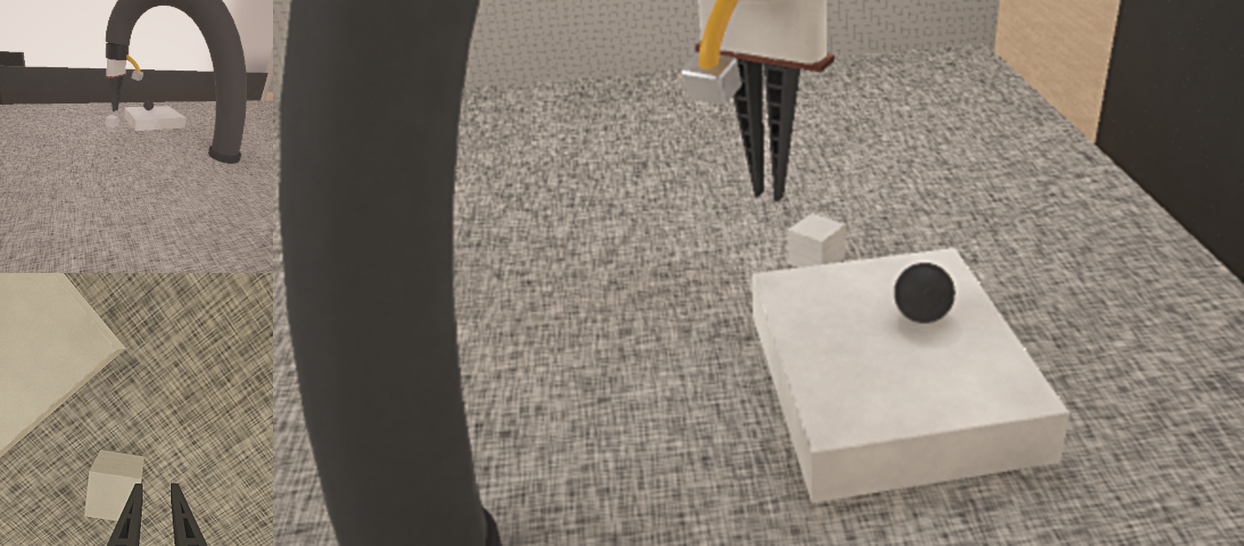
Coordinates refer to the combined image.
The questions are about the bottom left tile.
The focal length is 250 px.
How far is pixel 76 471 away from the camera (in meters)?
0.21

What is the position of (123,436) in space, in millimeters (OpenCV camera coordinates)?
(-9, 21, 199)

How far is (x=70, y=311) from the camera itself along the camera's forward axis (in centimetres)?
13.7

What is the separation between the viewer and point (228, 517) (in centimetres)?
21.0

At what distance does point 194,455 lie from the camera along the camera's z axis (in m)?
0.20

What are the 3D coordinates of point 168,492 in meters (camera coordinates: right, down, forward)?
(0.027, 0.069, 0.209)

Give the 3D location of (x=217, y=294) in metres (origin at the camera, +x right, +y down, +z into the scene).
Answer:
(0.056, -0.079, 0.168)

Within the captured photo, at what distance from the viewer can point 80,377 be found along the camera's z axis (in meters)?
0.15

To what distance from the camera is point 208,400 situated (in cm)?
18.7

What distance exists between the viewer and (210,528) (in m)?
0.21

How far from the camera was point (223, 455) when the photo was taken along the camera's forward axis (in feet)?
0.65

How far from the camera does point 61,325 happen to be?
14.0 cm
